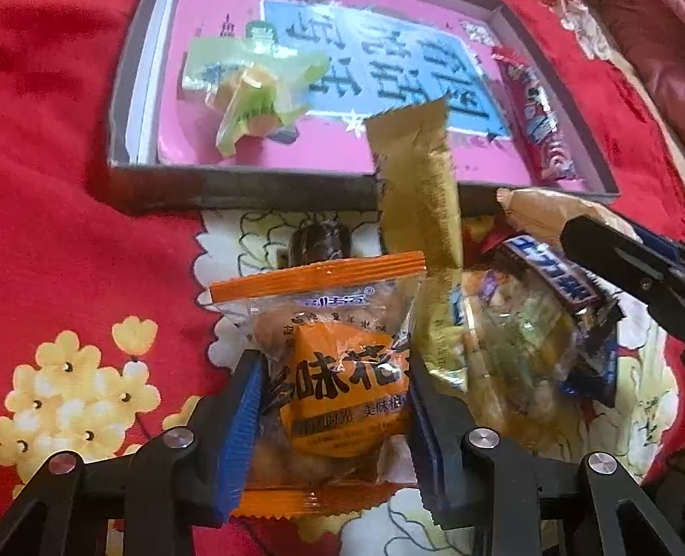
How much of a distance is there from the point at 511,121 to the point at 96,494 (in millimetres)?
307

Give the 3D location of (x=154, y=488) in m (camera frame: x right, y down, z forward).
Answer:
(-0.035, 0.041, 0.063)

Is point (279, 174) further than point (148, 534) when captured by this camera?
Yes

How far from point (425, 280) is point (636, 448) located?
0.691 ft

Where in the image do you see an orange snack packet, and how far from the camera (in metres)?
[337, 379], 0.101 metres

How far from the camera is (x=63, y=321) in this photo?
119 millimetres

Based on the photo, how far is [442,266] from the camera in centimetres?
14.4

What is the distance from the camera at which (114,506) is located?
0.207ft

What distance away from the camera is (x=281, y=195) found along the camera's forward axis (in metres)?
0.159

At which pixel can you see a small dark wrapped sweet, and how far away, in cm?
(315, 245), 16.1 cm

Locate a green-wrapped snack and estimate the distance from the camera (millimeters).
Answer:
[253, 92], 153 millimeters

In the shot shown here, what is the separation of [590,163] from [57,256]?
1.080ft

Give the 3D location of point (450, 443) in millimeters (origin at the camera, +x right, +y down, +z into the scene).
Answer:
(23, 36, 81)

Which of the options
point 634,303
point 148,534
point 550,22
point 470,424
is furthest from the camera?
point 550,22

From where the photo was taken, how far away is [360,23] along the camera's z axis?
24.5cm

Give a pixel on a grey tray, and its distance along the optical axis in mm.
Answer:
(135,73), 155 mm

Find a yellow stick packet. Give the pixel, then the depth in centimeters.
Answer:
(419,196), 14.0 centimeters

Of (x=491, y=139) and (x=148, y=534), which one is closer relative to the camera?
(x=148, y=534)

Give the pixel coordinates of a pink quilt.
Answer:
(670,27)

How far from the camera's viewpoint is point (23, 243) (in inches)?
4.65

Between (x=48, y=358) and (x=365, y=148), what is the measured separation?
6.90 inches

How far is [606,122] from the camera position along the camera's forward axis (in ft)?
1.095

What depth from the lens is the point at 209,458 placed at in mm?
76
